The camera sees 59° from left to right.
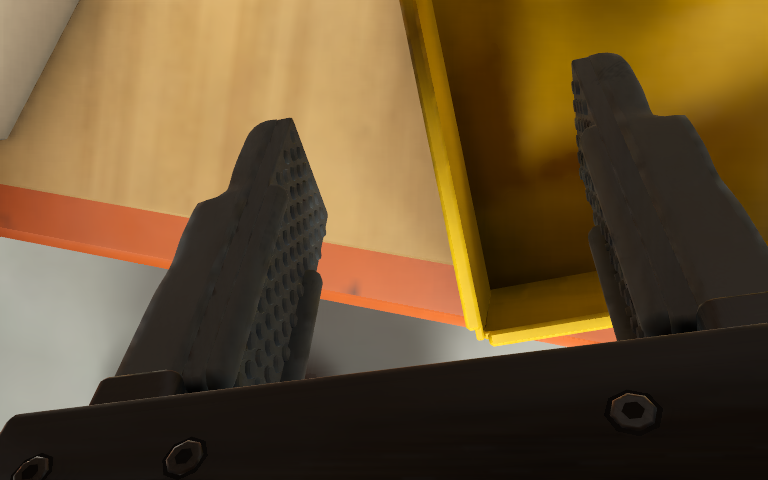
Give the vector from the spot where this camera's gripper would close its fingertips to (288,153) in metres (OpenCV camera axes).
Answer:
(-0.032, 0.004, -0.011)

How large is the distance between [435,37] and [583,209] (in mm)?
75

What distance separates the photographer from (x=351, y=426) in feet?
0.215

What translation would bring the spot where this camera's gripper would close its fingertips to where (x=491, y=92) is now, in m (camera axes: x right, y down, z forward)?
(0.024, -0.028, 0.077)

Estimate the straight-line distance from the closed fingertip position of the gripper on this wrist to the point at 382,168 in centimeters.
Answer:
9.1

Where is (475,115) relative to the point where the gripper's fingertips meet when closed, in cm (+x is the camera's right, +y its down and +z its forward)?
(1.9, -2.1, 7.9)

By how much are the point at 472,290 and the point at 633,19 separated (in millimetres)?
113

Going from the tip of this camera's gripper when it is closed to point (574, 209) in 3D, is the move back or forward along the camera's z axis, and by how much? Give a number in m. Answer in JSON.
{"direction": "forward", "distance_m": 0.076}

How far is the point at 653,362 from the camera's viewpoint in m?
0.063

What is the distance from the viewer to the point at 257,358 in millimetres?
109

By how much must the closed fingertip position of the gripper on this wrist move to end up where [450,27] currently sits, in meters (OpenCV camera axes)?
(0.010, -0.051, 0.077)

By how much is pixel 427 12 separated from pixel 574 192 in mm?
78

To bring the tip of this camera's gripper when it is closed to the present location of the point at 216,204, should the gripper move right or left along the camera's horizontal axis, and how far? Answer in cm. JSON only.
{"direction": "left", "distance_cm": 4.3}

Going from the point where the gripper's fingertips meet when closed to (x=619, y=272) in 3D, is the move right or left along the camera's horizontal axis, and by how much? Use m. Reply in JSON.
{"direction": "right", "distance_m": 0.027}

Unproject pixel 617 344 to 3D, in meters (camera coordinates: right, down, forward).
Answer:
(0.023, 0.010, 0.065)

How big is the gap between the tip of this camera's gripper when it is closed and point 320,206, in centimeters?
3.2

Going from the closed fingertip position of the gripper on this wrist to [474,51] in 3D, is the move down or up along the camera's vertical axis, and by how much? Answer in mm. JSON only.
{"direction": "up", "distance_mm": 42}

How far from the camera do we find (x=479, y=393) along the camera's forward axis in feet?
0.213

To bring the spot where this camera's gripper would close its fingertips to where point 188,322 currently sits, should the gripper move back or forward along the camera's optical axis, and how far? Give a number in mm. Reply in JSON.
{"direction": "back", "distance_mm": 52}

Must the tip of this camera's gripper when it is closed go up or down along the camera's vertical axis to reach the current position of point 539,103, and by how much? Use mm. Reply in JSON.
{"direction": "up", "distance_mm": 24}
